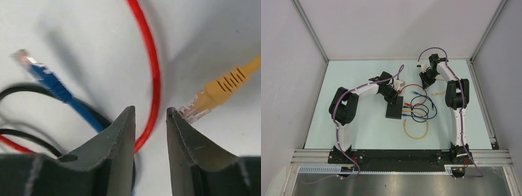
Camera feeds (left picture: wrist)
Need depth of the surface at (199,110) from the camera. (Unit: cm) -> Close to 14.0 centimeters.
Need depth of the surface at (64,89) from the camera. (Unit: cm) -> Close to 16.9 centimeters.
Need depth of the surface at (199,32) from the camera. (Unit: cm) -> Close to 13.0 centimeters.
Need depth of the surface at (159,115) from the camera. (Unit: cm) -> Close to 17.1 centimeters.
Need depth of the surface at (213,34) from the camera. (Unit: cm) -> Close to 12.7 centimeters.
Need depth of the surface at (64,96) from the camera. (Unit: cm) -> Close to 17.1 centimeters.
